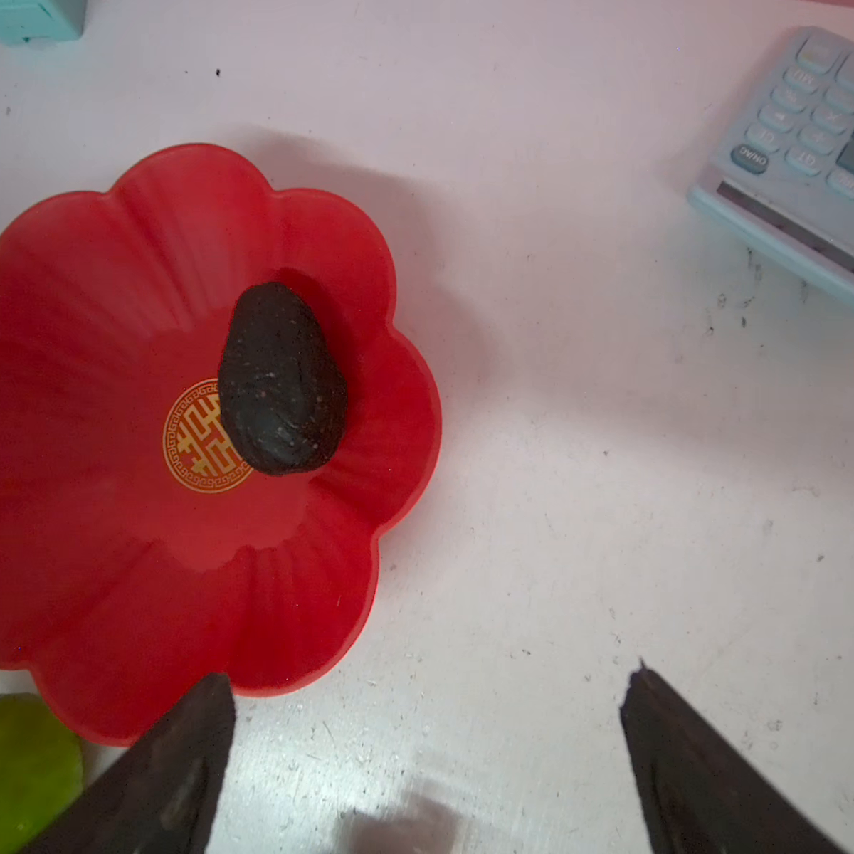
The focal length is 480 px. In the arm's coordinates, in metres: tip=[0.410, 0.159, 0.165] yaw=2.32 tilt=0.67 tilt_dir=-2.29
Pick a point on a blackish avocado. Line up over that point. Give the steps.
Blackish avocado: at (282, 386)
Going straight down, the gripper lands at: (460, 597)
Offset right in the image ≈ -0.078 m
Offset up in the image ≈ 0.089 m
Image right, in the arm's axes = (cos(yaw), sin(yaw)) = (cos(2.32), sin(2.32)) = (-0.681, 0.732)
Image up, in the arm's axes = (-sin(yaw), cos(yaw)) = (-0.732, -0.681)
Move = offset right * image right + offset up * image up = -0.078 * (-0.681, 0.732) + 0.089 * (-0.732, -0.681) = (-0.012, -0.118) m
Target = tip + move = (0.410, 0.159) + (-0.012, -0.118) = (0.398, 0.041) m
Distance to move = sqrt((-0.012)^2 + (-0.118)^2) = 0.119 m
Lined up before moving (within 0.02 m)? 0.119 >= 0.02, so no
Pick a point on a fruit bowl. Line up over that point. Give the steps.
Fruit bowl: at (131, 567)
Going straight down, the gripper lands at: (460, 597)
Offset right in the image ≈ -0.175 m
Offset up in the image ≈ 0.011 m
Image right, in the arm's axes = (cos(yaw), sin(yaw)) = (cos(2.32), sin(2.32)) = (-0.681, 0.732)
Image up, in the arm's axes = (-sin(yaw), cos(yaw)) = (-0.732, -0.681)
Move = offset right * image right + offset up * image up = -0.175 * (-0.681, 0.732) + 0.011 * (-0.732, -0.681) = (0.111, -0.136) m
Target = tip + move = (0.410, 0.159) + (0.111, -0.136) = (0.521, 0.023) m
Distance to move = sqrt(0.111^2 + (-0.136)^2) = 0.176 m
Lined up before moving (within 0.02 m)? 0.176 >= 0.02, so no
